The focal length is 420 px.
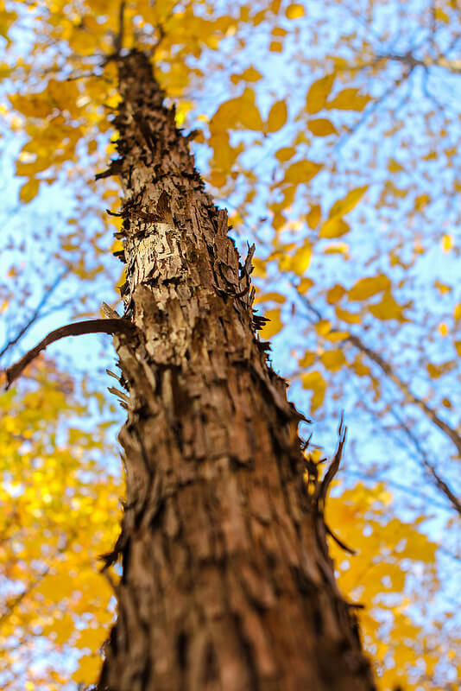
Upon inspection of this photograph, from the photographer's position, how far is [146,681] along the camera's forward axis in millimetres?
597

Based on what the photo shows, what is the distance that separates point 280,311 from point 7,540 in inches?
241

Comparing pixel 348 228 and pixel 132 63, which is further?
pixel 132 63

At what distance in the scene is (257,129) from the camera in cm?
239

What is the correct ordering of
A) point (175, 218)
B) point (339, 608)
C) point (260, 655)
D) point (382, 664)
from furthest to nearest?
point (382, 664), point (175, 218), point (339, 608), point (260, 655)

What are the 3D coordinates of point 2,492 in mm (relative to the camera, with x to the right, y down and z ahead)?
(-3328, 2145, 6062)

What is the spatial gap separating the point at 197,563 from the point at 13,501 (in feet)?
22.0

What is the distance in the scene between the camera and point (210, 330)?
1.16 meters

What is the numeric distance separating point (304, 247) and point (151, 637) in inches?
92.9

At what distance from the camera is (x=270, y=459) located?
880 millimetres

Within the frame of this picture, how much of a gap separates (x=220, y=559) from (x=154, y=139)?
2167 millimetres

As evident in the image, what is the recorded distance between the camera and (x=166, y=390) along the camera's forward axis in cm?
100

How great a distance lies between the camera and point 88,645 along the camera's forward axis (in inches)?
88.7

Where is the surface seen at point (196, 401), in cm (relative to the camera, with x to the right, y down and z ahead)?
(-8, 13, 97)

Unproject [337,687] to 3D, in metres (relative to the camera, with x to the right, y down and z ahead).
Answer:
(0.14, 0.45, 0.55)

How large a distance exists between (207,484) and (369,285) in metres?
1.82

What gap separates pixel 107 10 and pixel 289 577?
4109 millimetres

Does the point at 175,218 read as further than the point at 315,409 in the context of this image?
No

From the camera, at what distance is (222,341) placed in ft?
3.75

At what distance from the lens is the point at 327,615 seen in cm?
65

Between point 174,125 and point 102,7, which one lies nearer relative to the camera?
point 174,125

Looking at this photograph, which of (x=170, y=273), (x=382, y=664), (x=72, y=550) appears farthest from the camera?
(x=72, y=550)

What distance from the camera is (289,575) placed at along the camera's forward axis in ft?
2.24
